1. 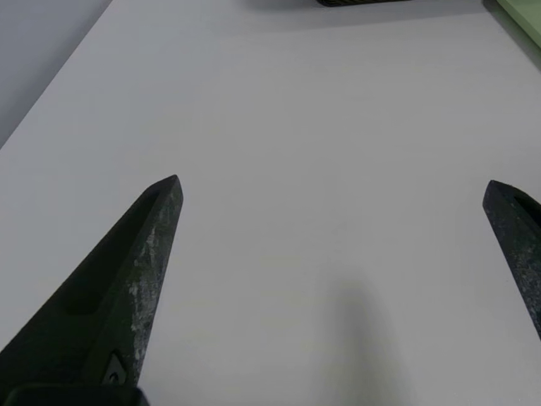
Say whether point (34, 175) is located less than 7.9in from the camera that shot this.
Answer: No.
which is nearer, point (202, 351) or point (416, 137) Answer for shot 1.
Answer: Point (202, 351).
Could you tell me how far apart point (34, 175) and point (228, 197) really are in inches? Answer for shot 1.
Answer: 5.7in.
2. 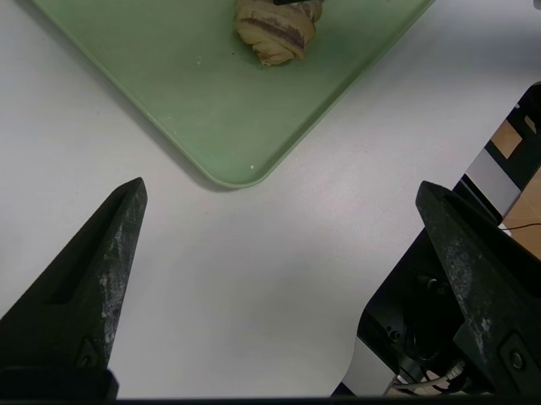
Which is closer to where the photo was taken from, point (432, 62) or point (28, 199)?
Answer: Point (28, 199).
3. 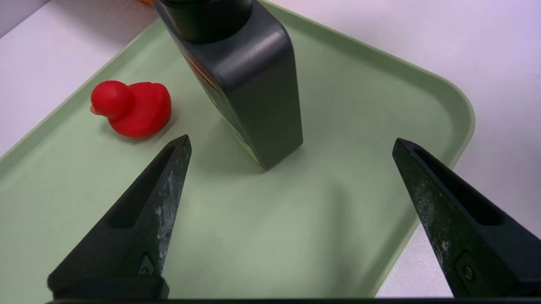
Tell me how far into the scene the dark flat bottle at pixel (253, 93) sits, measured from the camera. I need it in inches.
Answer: 4.3in.
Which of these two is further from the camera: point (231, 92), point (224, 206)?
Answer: Point (224, 206).
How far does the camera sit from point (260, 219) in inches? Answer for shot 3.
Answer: 6.9in.
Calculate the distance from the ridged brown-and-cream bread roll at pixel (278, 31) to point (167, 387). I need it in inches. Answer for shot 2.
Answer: 10.6in.
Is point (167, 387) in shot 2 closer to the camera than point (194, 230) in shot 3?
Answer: No.
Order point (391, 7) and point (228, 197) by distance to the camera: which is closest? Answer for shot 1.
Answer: Point (228, 197).
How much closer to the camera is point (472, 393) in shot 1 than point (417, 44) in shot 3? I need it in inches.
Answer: 2.4in.
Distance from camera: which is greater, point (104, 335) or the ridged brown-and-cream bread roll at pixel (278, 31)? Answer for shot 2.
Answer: The ridged brown-and-cream bread roll at pixel (278, 31).
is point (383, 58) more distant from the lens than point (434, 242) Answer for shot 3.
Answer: Yes.
